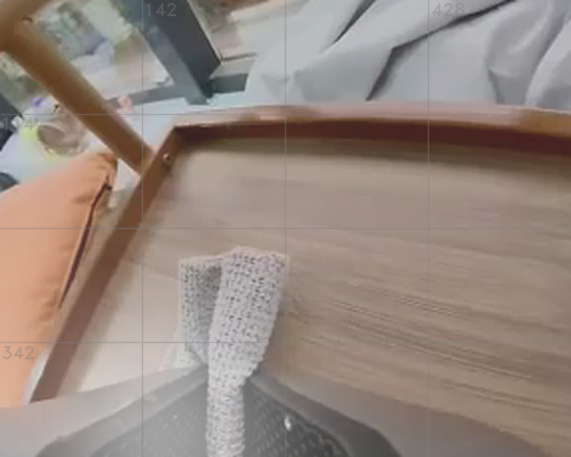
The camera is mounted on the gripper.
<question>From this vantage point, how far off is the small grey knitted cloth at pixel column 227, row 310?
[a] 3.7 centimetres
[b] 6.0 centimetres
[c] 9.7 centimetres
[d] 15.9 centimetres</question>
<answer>c</answer>
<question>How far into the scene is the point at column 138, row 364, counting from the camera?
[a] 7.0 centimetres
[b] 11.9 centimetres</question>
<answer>b</answer>
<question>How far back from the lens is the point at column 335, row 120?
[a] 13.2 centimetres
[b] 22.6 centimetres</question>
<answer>a</answer>
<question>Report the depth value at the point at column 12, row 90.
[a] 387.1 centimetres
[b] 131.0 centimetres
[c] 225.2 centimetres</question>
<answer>b</answer>
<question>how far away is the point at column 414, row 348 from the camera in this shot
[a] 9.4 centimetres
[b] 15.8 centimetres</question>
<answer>a</answer>
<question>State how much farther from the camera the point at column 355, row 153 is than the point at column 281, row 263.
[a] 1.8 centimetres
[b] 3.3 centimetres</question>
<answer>b</answer>
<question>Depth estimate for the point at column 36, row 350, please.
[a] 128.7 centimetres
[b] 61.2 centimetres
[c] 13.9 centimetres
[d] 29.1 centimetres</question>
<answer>d</answer>
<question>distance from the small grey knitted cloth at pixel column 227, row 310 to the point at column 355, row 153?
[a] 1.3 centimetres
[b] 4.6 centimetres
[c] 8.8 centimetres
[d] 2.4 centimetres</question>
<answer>c</answer>
